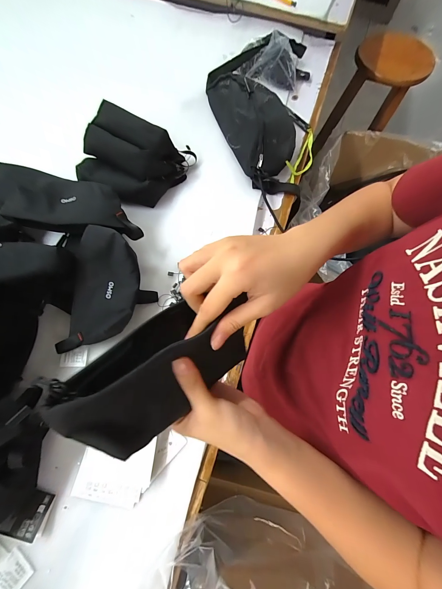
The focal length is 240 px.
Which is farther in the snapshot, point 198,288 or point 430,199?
point 430,199

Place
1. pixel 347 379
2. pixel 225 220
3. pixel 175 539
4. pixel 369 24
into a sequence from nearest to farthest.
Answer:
pixel 347 379 < pixel 175 539 < pixel 225 220 < pixel 369 24

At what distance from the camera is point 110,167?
0.47 metres

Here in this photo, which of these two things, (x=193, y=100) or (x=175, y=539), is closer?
(x=175, y=539)

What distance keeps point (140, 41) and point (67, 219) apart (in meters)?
0.70

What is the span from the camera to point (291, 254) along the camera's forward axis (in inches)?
8.19

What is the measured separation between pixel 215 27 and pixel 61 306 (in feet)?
2.67

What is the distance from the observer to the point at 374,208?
28.3cm

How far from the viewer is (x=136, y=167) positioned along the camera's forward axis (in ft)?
1.44

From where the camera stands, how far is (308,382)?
0.28 meters

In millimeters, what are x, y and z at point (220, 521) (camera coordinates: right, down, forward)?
(-3, 318, 333)

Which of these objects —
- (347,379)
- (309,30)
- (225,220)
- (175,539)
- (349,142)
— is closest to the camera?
(347,379)

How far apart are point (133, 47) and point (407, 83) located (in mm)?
964

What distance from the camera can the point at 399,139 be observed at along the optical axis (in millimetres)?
802

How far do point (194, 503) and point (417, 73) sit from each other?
4.671 ft

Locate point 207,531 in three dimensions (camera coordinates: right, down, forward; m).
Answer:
(-0.020, 0.321, 0.321)

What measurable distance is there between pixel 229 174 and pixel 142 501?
59.0 cm

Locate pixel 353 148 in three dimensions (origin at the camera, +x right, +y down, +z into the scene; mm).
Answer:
(454, -505, 844)

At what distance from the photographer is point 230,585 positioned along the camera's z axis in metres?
0.26

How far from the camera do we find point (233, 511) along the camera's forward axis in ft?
1.14

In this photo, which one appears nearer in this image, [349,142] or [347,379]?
[347,379]

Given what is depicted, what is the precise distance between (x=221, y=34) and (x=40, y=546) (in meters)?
1.14

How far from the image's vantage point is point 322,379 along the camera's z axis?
0.27 m
